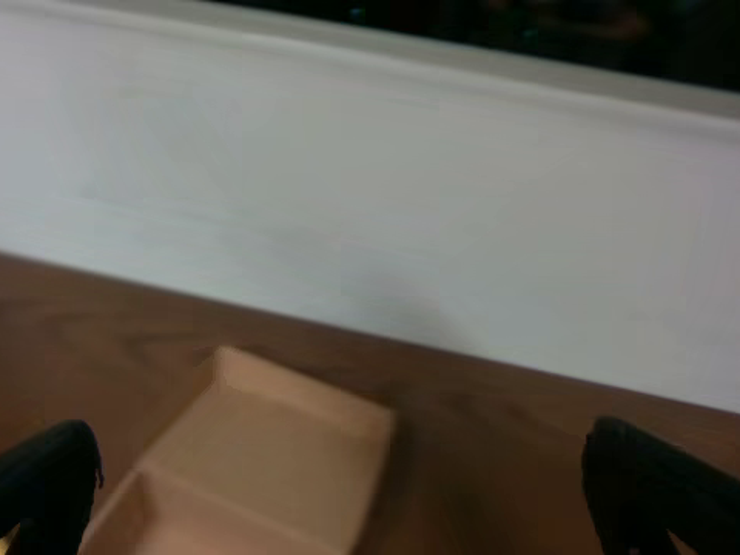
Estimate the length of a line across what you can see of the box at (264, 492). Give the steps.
Real span ≈ 19.8 cm
Opposite edges: (150, 447), (360, 530)
Span in the image = √((360 − 150)² + (530 − 447)²) = 226 px
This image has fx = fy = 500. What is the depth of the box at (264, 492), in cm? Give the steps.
Distance from the camera = focal length × real span / span in the image = 500 × 19.8 / 226 = 43.8 cm
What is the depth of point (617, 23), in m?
0.48
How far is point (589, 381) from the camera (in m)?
0.68
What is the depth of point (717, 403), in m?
0.67
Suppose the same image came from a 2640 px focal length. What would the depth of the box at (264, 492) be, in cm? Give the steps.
Distance from the camera = focal length × real span / span in the image = 2640 × 19.8 / 226 = 231.3 cm
